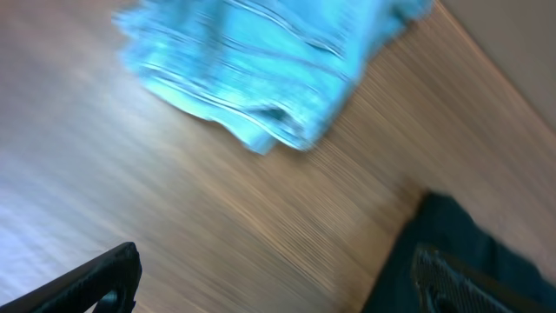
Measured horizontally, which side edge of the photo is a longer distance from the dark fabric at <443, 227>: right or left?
Left.
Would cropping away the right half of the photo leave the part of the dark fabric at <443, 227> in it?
No.
